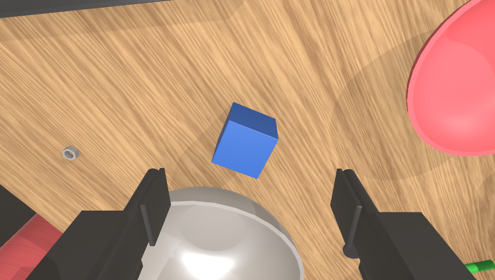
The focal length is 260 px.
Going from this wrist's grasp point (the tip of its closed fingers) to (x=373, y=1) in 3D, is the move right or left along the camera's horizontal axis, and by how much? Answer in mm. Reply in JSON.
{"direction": "right", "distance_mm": 71}

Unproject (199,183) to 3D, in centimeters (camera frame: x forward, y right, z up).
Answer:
(21.4, -3.9, -3.6)

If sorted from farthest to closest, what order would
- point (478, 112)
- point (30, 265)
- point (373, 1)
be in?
point (30, 265) → point (478, 112) → point (373, 1)

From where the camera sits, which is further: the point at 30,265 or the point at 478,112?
the point at 30,265

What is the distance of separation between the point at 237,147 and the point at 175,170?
74 mm

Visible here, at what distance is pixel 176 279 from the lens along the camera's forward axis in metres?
0.240

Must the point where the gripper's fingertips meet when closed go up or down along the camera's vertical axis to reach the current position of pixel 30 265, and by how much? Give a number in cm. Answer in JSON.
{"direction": "down", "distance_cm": 15.0}

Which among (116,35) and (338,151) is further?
(338,151)

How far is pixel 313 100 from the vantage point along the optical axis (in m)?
0.177

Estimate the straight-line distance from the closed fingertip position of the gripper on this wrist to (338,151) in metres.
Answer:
0.094

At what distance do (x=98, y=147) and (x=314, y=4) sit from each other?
183mm

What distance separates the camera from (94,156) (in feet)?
0.674

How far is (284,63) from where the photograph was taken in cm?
16.7

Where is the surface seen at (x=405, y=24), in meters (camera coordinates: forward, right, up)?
(0.154, 0.094, 0.068)

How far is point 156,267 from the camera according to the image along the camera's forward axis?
232 mm

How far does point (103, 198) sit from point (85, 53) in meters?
0.123

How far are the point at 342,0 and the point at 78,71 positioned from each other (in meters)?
0.173

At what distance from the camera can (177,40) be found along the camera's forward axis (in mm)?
162

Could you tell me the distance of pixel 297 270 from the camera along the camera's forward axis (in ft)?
0.617

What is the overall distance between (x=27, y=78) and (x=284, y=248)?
22.3 cm

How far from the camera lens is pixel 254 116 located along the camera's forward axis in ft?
0.565

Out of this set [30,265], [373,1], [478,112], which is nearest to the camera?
[373,1]

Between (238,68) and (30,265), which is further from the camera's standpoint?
(30,265)

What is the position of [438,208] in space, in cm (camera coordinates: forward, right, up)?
(21.7, 16.0, -5.7)

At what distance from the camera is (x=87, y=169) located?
0.693 ft

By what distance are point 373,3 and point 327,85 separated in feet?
0.170

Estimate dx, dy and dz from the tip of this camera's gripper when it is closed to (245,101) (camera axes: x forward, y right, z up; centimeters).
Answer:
(4.7, -0.3, 5.1)
